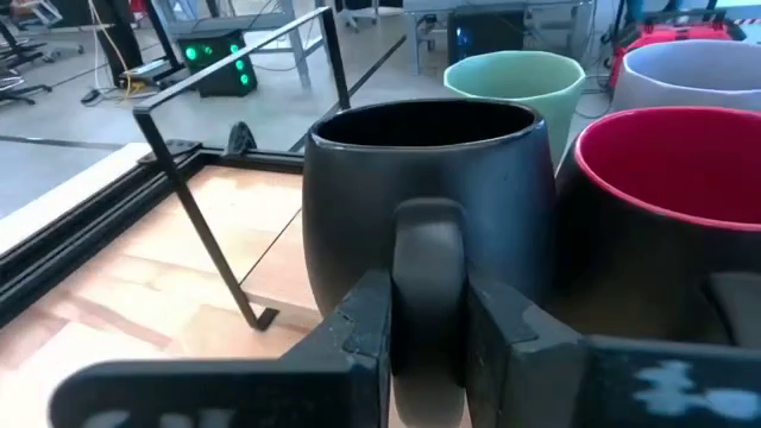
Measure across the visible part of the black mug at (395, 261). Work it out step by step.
Actual span ≈ 8.7 cm
Endpoints: (307, 261), (551, 261)
Span in the image = 551 - 307 = 244 px
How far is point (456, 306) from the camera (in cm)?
8.4
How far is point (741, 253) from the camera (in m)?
0.11
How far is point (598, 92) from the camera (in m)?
2.31
